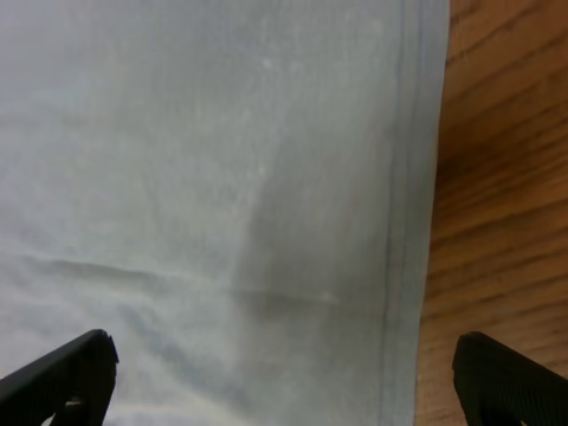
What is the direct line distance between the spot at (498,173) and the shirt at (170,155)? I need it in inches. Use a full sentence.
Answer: The Euclidean distance from the spot at (498,173) to the shirt at (170,155) measures 5.1 inches.
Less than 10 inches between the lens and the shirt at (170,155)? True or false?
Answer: true
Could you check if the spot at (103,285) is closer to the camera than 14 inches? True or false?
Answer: true
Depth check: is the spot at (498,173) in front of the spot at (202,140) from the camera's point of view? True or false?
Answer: true
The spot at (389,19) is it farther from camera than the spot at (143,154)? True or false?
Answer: false
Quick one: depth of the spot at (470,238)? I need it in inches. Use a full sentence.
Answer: The spot at (470,238) lies at roughly 5.5 inches from the camera.
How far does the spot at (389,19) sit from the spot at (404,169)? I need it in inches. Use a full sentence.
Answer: The 3D distance between the spot at (404,169) and the spot at (389,19) comes to 2.1 inches.
